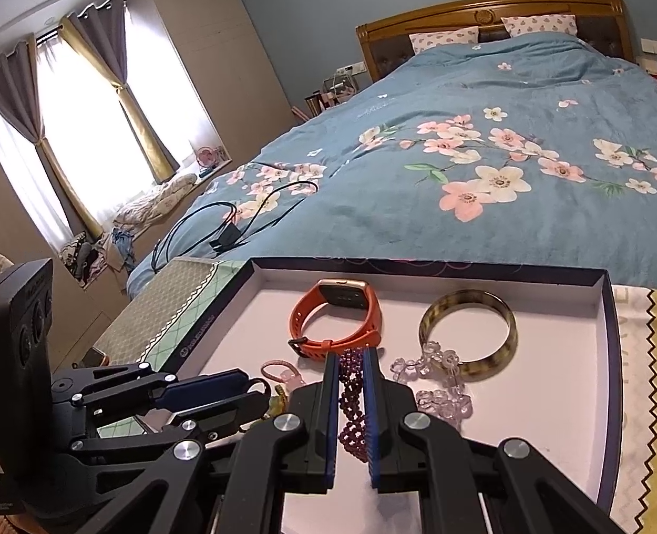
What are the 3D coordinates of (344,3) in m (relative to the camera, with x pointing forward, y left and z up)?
(1.789, -0.075, 1.946)

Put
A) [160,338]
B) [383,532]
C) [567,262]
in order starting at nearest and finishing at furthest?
[383,532], [567,262], [160,338]

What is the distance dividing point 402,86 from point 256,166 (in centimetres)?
79.3

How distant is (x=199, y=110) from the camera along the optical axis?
2148 millimetres

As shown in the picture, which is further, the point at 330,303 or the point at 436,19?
the point at 436,19

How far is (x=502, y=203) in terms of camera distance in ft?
1.238

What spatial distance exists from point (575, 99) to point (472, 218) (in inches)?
30.46

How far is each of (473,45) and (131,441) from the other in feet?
6.555

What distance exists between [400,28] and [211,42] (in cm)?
146.7

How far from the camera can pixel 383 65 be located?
1917 mm

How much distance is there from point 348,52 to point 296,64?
0.539 metres

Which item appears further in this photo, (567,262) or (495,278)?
(567,262)

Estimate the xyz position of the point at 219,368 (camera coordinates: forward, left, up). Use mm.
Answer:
(254, 94, -85)

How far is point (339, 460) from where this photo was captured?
0.157 meters

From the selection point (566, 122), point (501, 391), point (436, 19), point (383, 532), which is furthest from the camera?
point (436, 19)

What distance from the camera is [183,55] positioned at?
1873 millimetres

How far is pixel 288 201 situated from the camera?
77.5 centimetres

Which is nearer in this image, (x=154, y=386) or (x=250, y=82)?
(x=154, y=386)

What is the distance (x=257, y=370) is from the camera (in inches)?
9.28

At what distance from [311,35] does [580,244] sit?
2638 mm

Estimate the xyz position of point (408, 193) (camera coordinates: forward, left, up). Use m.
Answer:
(0.452, -0.115, 0.108)

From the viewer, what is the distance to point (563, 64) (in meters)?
0.933

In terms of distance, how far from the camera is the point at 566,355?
0.145m
